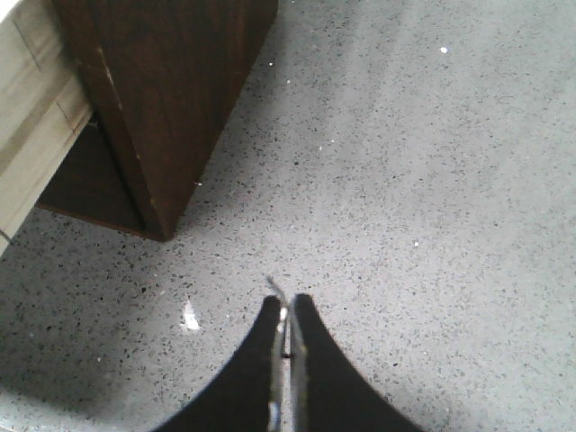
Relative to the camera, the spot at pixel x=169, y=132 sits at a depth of 232 millimetres.
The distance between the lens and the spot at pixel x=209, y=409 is 67 millimetres.
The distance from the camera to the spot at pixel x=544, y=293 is 288 millimetres.
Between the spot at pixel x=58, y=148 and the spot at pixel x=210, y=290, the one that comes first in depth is the spot at pixel x=58, y=148.
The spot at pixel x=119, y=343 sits 253 millimetres from the camera.
